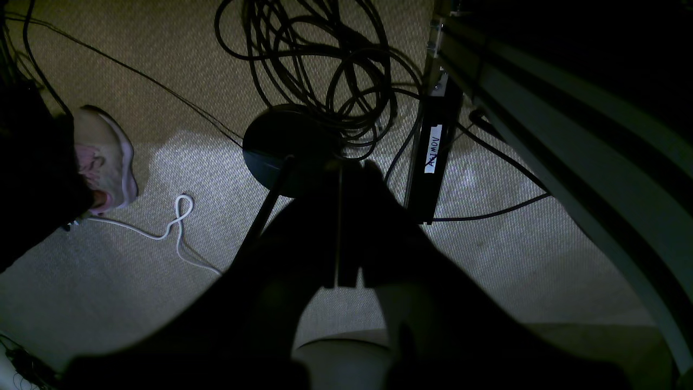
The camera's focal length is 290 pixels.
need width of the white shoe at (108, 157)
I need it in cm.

Probably around 15.3cm.

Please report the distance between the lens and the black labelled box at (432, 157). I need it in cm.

Somewhere near 75.7cm.

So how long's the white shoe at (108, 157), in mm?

It measures roughly 295mm.

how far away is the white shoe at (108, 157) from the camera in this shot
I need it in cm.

About 80.3cm from the camera.

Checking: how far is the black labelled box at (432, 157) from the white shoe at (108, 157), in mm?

About 882mm, straight-line.

